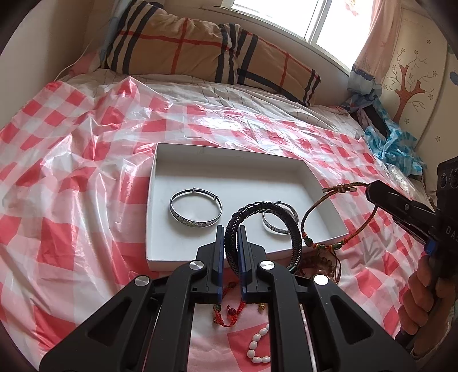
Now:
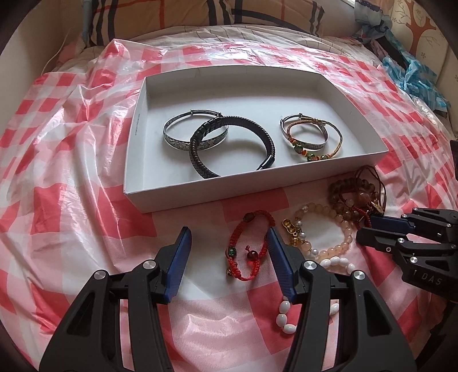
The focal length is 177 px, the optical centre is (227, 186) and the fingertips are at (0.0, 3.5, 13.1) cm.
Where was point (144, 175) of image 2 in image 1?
[152, 240]
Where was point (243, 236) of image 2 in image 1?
[226, 298]
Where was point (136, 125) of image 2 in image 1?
[150, 192]
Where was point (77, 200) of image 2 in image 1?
[89, 246]
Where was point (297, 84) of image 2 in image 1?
[281, 168]
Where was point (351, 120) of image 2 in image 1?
[321, 205]
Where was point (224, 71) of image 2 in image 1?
[223, 153]
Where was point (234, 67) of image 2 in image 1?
[231, 151]
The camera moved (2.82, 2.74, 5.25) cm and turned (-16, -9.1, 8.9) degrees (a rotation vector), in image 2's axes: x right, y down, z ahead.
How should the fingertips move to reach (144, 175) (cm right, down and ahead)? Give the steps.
Same point in image 1: (152, 240)
Lens distortion: noticeable, but triangulation still works here
With the camera's turn undone = (152, 240) rotated by (16, 9.1, -8.9) degrees = (191, 196)
Disparity in x = 191 - 144 = 47 px
Pixels from centre = 191 - 227 = -36 px
Depth = (focal length * move right - pixels from centre * move ahead) / disparity = (177 * 2.82 - (-36) * 5.25) / 47 = (499.14 - (-189)) / 47 = 688.14 / 47 = 14.6 cm
Right of the camera ~ -7.4 cm
Down from the camera ~ -1.0 cm
From the fingertips = (right, down, depth) - fingertips = (-7.4, -1.0, 14.6) - (0.0, 3.5, 13.1) = (-7.4, -4.5, 1.5) cm
Between the fingers? no
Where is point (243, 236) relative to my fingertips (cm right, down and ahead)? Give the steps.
Same point in image 1: (226, 298)
Lens distortion: noticeable, but triangulation still works here
With the camera's turn undone = (226, 298) rotated by (16, 9.1, -8.9) degrees = (265, 236)
Disparity in x = 265 - 243 = 22 px
Pixels from centre = 265 - 227 = 38 px
Depth = (focal length * move right - pixels from centre * move ahead) / disparity = (177 * 2.82 - 38 * 5.25) / 22 = (499.14 - 199.5) / 22 = 299.64 / 22 = 13.6 cm
Right of the camera ~ 1.3 cm
Down from the camera ~ 4.0 cm
From the fingertips = (right, down, depth) - fingertips = (1.3, 4.0, 13.6) - (0.0, 3.5, 13.1) = (1.3, 0.5, 0.5) cm
Between the fingers? yes
